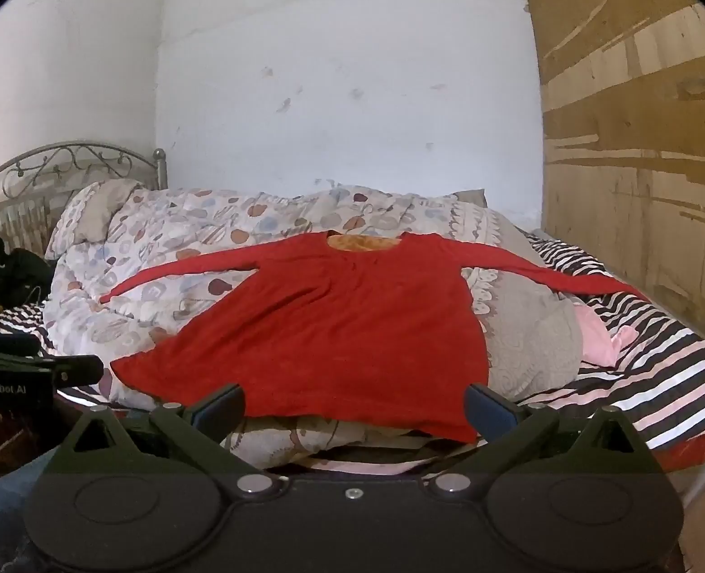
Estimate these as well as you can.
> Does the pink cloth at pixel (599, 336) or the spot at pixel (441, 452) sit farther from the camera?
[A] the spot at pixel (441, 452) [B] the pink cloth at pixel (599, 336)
[B]
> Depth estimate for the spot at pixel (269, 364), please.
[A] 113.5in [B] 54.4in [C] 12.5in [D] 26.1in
[C]
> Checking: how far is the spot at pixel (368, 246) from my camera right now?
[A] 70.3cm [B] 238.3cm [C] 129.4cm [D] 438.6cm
[A]
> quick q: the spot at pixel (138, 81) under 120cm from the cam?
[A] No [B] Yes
[A]
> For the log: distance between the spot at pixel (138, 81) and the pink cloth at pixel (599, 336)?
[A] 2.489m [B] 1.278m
[A]
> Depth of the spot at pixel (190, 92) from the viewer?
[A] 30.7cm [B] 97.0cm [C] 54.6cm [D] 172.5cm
[D]
